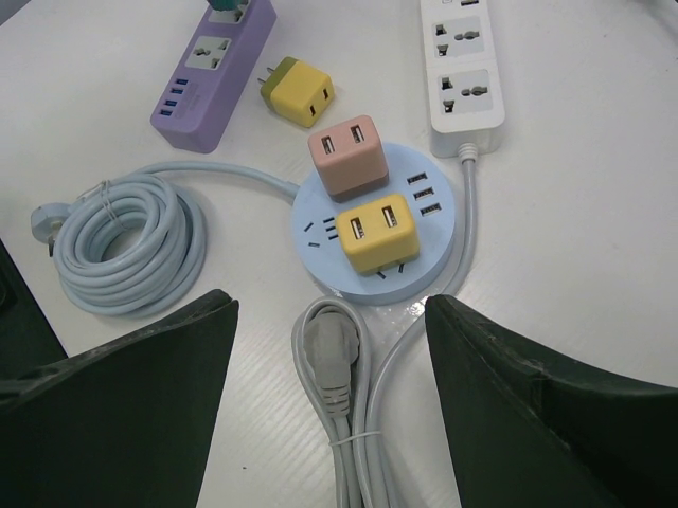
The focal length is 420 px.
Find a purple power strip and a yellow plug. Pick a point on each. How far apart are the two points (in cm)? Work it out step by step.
Purple power strip: pixel (196, 105), depth ≈ 33.1 cm
Yellow plug: pixel (377, 230), depth ≈ 21.5 cm
Gap in the image plane ≈ 17.0 cm
Depth gap = 33.1 - 21.5 = 11.6 cm
Total distance = sqrt(gap in the image plane^2 + depth gap^2) = sqrt(17.0^2 + 11.6^2) = 20.6 cm
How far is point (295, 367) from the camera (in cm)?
27.4
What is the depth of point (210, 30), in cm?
35.6
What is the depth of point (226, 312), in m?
0.140
